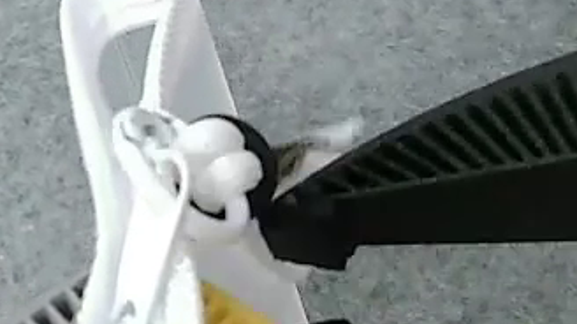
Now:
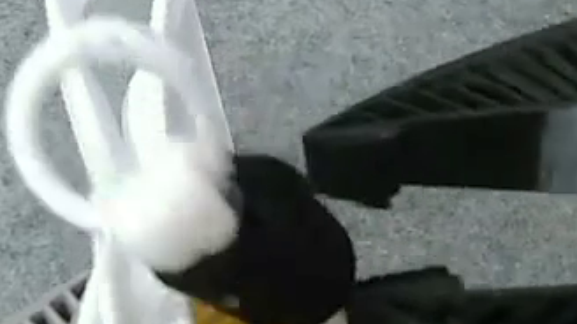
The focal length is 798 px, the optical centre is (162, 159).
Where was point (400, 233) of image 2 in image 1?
[430, 291]
